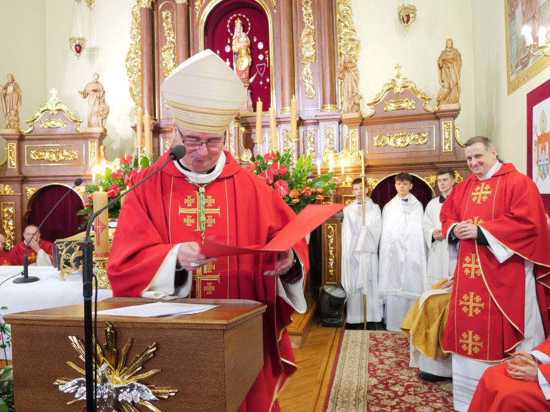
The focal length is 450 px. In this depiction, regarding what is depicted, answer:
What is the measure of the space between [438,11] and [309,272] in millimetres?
4985

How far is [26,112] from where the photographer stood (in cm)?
889

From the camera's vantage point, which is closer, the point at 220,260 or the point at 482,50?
the point at 220,260

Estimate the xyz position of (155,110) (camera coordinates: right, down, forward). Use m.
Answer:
(-2.24, -1.79, 8.54)

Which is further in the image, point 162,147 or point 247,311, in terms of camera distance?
point 162,147

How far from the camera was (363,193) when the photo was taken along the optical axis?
17.5 feet

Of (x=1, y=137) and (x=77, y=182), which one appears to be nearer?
(x=77, y=182)

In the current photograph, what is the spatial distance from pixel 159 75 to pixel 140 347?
7984 mm

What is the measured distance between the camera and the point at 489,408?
2.47 m

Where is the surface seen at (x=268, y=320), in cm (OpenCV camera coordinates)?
(-3, 50, 198)

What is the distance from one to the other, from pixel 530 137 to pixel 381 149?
2.42 metres

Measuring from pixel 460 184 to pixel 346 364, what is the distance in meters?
2.12

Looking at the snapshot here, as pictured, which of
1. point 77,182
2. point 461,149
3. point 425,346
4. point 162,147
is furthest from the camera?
point 162,147

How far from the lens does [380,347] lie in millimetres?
5138

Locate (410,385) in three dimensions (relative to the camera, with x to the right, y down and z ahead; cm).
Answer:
(119, 159, 400)

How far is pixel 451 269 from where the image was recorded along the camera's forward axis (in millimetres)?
5380

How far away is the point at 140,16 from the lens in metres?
8.62

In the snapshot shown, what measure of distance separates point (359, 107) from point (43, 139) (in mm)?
5391

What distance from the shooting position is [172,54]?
27.8ft

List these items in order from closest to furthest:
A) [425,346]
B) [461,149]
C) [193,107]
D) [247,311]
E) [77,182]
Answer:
[247,311], [193,107], [77,182], [425,346], [461,149]

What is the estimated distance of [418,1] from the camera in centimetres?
774

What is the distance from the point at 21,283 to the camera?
134 inches

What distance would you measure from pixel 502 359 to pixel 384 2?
21.9 ft
